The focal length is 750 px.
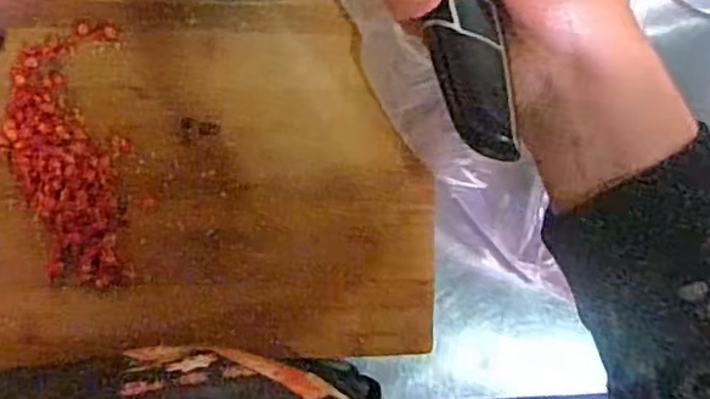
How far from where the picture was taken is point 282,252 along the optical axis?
0.519m

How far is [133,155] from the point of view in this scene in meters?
0.488

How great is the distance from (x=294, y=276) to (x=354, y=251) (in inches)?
1.77

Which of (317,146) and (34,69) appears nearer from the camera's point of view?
(34,69)

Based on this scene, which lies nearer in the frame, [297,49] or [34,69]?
[34,69]

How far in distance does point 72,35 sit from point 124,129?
7.1 centimetres

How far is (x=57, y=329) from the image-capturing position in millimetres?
474

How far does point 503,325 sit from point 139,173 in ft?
0.950

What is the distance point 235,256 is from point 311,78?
0.133m

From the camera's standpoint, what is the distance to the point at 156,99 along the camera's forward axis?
494mm

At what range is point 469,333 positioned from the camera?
1.938 feet

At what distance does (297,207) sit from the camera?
0.520 meters

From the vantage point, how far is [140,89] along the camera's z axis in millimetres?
489

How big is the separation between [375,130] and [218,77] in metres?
0.114

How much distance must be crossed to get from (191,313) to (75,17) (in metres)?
0.213

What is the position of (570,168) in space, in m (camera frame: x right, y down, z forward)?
(0.082, -0.012, 0.309)

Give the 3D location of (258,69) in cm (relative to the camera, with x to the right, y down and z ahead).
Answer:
(-6.8, -8.9, 51.2)

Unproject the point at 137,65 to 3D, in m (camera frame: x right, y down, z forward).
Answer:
(-0.146, -0.091, 0.488)

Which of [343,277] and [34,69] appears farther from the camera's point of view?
[343,277]

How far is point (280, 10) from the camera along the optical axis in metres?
0.508

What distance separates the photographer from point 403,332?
1.745 feet
